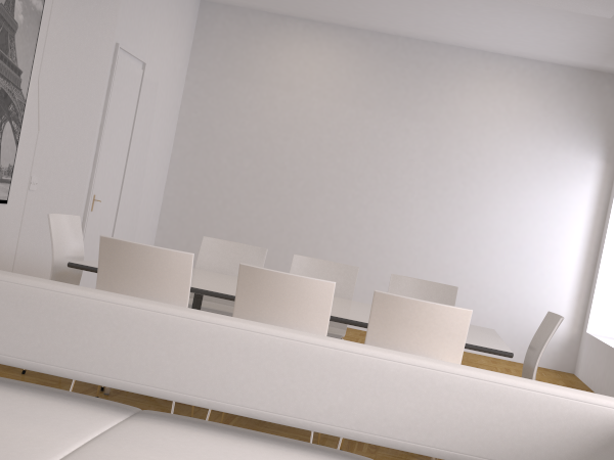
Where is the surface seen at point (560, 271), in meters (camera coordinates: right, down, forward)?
(2.95, 0.48, 10.43)

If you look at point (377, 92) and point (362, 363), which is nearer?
point (362, 363)

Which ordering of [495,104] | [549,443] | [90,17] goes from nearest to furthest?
[549,443]
[90,17]
[495,104]

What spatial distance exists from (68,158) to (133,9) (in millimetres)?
2028

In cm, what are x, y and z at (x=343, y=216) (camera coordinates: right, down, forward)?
(43, -16, 1076)

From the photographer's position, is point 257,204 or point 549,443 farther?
point 257,204

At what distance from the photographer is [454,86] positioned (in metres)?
10.6

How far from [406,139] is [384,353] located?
818cm

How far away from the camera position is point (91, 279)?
29.8 ft

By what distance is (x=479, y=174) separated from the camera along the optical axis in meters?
10.6

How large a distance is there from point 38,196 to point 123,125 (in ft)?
7.03

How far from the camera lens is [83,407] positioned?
2.71m

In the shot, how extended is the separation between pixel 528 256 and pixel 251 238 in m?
3.28

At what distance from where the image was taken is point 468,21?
937 cm

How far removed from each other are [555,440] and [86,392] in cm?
324

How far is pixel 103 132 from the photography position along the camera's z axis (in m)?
8.67

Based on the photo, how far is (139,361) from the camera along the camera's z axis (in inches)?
107

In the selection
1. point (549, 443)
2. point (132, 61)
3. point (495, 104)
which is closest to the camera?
point (549, 443)

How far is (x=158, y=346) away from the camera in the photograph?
2.71 meters

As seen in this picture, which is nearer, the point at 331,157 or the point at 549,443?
the point at 549,443

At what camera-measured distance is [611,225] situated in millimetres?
10142

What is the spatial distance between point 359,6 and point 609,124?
3.23 meters

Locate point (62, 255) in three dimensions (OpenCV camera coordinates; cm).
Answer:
(-146, 15, 549)
